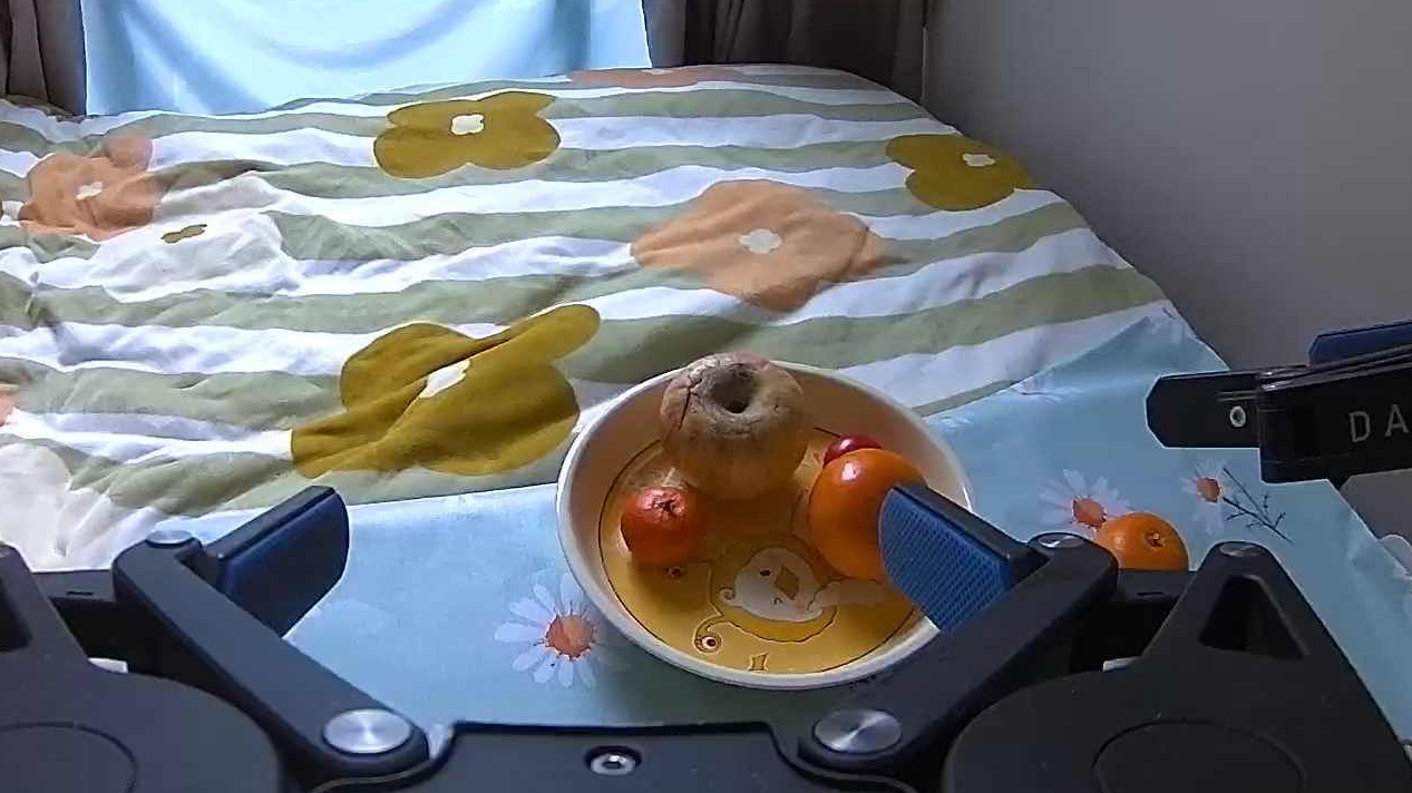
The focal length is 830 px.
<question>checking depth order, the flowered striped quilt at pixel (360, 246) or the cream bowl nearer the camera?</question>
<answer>The cream bowl.</answer>
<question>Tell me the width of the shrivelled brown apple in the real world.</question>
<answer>Something like 68 mm.</answer>
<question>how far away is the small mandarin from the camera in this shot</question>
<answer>I'd say 360 mm.</answer>
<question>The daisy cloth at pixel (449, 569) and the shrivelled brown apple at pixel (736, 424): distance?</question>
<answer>Estimated: 151 mm.</answer>
